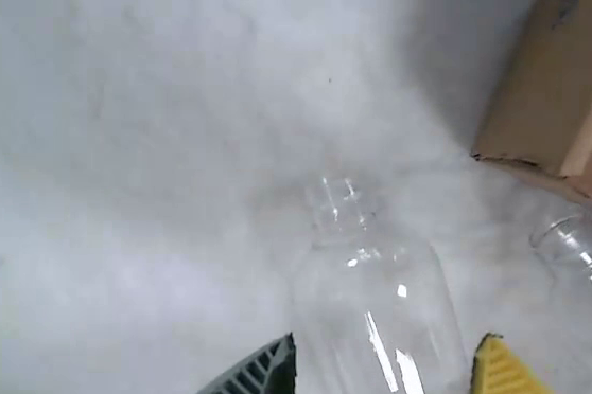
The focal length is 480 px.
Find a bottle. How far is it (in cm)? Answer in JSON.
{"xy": [378, 334], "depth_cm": 16.3}
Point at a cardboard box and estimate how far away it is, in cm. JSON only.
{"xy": [575, 119], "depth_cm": 9.4}
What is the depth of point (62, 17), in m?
0.127
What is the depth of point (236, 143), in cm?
14.0
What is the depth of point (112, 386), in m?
0.162
